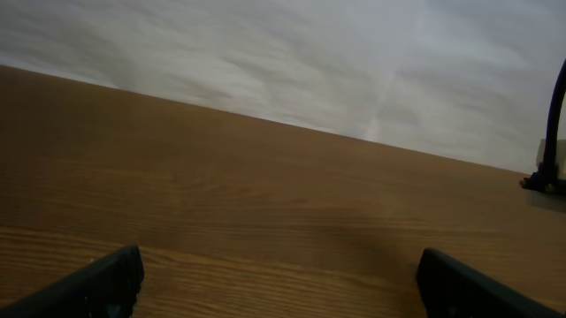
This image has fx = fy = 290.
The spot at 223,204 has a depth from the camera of 0.37 m.
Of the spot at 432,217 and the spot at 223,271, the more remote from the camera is the spot at 432,217.
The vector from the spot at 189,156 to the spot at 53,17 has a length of 0.39 m.
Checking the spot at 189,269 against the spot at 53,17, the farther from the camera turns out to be the spot at 53,17.
